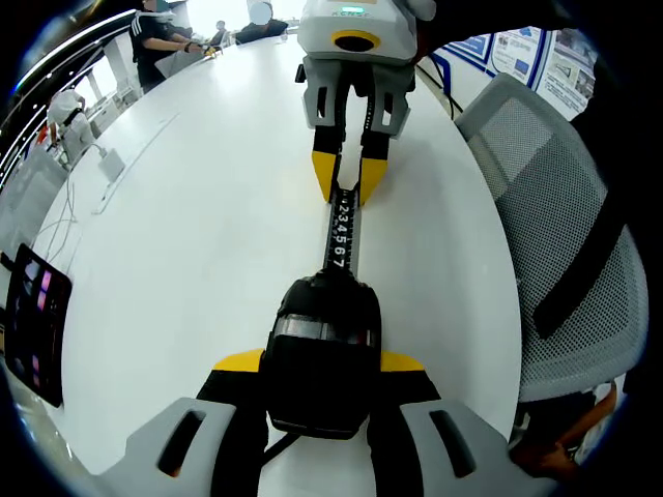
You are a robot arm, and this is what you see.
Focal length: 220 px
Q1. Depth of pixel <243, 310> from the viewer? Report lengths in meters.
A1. I'd say 0.162 meters.

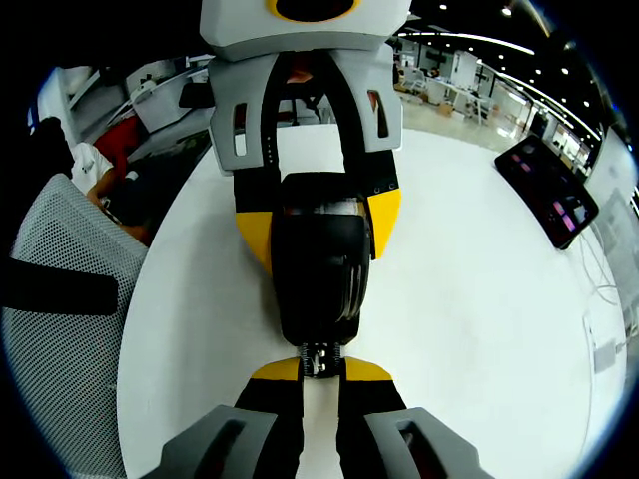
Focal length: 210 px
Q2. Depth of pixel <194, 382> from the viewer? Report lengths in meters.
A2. I'd say 0.116 meters.

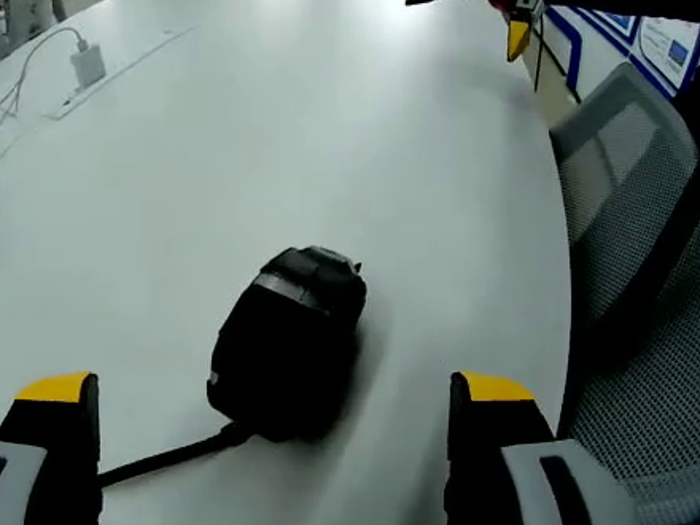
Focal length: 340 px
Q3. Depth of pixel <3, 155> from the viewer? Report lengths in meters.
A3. I'd say 0.234 meters.

